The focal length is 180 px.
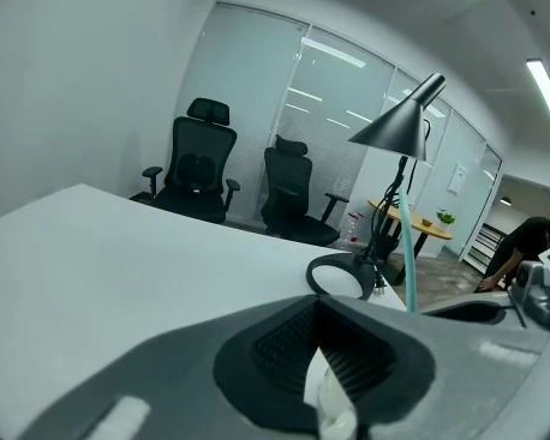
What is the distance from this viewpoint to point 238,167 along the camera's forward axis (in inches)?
74.71

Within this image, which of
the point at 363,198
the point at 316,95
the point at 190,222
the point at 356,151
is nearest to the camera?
the point at 190,222

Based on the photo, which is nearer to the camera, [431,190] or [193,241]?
[193,241]

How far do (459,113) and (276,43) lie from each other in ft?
8.377

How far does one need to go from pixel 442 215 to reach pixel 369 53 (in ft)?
6.258

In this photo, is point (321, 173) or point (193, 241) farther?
point (321, 173)

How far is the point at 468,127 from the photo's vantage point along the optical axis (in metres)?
1.506

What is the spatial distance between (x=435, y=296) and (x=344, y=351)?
2418 mm

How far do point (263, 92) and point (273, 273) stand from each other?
6.082 ft

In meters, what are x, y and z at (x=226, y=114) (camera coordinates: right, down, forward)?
(-0.415, -0.827, 1.322)

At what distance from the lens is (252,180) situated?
194.6cm

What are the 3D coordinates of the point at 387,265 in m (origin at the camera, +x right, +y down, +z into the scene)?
(1.341, 0.589, 1.915)

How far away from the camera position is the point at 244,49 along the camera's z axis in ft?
4.634

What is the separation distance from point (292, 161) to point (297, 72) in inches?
38.04

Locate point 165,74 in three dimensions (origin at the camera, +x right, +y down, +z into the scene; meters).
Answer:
(-1.157, -1.373, 1.398)

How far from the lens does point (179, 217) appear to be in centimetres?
43.3

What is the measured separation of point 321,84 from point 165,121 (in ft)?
5.489

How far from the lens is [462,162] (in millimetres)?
1727

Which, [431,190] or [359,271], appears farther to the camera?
[431,190]

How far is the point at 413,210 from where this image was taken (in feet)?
6.728

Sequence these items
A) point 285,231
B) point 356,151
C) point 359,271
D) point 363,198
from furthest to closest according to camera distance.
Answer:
point 363,198 → point 356,151 → point 285,231 → point 359,271

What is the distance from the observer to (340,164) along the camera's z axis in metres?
1.831

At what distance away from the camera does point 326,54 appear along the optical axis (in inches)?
54.31
